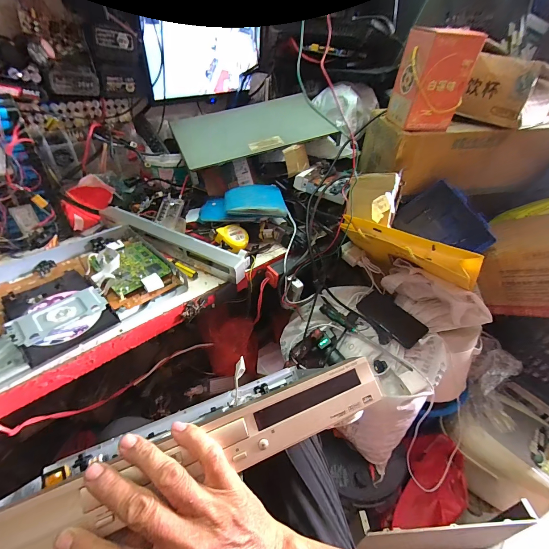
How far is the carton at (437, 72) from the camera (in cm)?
67.0
